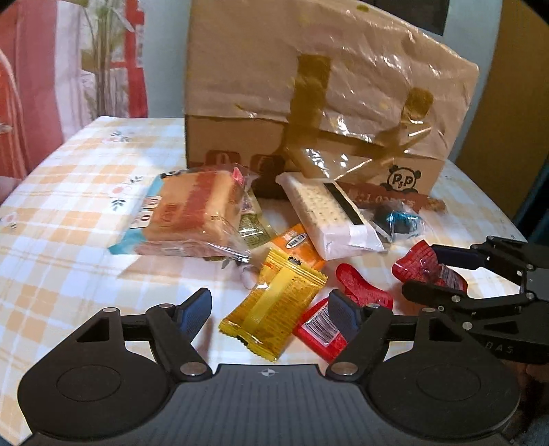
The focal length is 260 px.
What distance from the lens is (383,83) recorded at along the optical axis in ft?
0.613

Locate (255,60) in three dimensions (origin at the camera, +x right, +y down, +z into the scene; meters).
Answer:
(-0.010, -0.143, 0.178)

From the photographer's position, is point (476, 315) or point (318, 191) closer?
point (476, 315)

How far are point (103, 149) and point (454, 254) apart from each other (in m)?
0.482

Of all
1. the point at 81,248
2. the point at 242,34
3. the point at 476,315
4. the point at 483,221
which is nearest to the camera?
the point at 476,315

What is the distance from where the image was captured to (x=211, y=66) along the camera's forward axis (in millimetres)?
180

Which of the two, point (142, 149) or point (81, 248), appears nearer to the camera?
point (81, 248)

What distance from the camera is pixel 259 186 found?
0.267 metres

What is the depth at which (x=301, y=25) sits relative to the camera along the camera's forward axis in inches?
6.14

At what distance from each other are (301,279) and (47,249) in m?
0.236

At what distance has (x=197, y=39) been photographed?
162 millimetres

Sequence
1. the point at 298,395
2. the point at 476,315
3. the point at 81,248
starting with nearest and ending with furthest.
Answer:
the point at 298,395 → the point at 476,315 → the point at 81,248

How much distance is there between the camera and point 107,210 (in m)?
0.232

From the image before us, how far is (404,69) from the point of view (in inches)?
6.87

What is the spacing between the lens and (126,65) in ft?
1.690

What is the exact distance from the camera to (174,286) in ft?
0.597

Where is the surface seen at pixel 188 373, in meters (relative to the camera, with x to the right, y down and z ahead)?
(-0.021, 0.036, 0.057)

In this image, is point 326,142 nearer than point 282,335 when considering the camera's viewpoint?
No

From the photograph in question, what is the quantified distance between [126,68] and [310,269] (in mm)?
721

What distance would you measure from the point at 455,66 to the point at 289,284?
0.261m

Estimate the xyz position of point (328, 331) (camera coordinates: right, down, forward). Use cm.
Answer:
(4.2, 6.9, 16.6)

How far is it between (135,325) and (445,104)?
305 millimetres

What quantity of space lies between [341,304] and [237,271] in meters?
0.102
